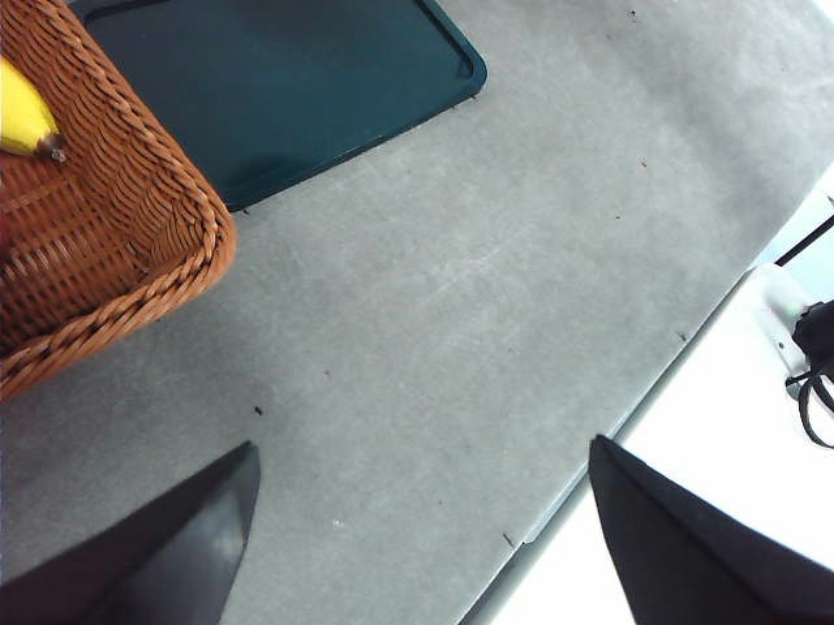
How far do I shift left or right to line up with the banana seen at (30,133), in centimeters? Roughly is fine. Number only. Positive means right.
-19
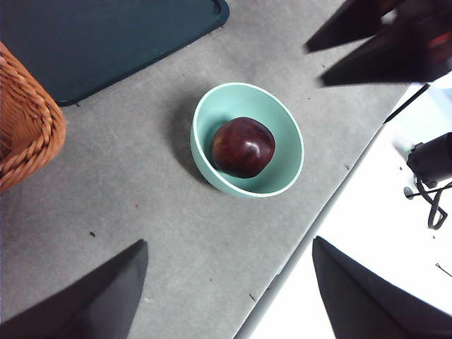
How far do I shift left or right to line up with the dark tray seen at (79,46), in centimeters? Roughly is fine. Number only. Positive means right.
-15
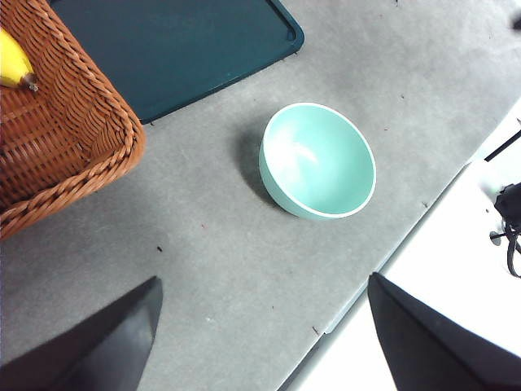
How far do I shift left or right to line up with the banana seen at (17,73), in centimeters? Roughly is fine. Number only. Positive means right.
-19
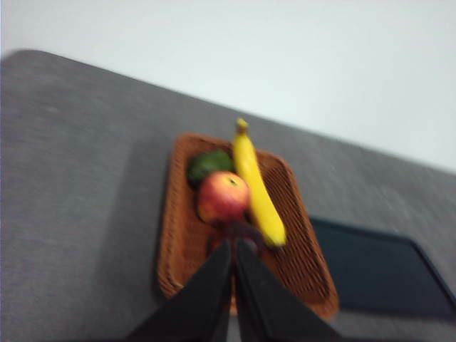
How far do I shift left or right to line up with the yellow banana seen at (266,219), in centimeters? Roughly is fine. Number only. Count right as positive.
4
